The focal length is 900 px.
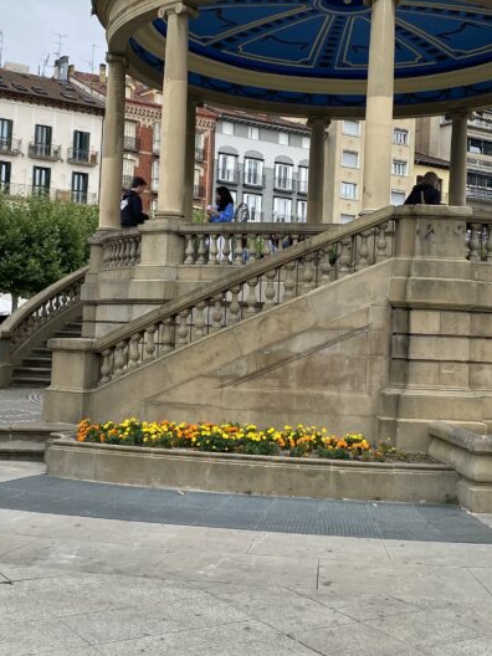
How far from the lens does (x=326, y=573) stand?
8.01 meters

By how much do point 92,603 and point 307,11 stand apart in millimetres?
14634

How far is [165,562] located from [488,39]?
15268 millimetres

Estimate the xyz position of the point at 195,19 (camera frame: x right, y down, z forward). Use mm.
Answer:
(-1064, -6511, 18585)

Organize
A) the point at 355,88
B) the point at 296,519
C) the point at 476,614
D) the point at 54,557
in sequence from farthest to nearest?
the point at 355,88, the point at 296,519, the point at 54,557, the point at 476,614

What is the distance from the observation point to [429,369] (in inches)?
490

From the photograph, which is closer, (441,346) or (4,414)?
(441,346)

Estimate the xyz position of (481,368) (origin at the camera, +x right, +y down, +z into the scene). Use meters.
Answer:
(3.34, 0.56, 12.74)

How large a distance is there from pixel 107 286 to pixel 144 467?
663 cm

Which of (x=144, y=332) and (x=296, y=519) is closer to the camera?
(x=296, y=519)

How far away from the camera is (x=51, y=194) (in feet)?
246

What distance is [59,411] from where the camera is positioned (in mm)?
13231

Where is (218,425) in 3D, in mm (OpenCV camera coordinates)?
(-381, 1327, 12511)

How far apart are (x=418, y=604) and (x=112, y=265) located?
38.8 feet

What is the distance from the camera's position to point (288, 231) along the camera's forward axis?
1442cm

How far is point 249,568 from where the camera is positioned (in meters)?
8.08

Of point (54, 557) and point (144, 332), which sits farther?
point (144, 332)

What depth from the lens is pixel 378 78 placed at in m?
14.4

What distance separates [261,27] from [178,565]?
1451 centimetres

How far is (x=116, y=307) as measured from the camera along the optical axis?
1702 cm

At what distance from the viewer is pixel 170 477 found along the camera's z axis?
1140 cm

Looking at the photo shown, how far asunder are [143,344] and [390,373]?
3584 millimetres

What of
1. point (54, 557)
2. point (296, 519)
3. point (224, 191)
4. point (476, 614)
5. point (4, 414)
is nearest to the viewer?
point (476, 614)
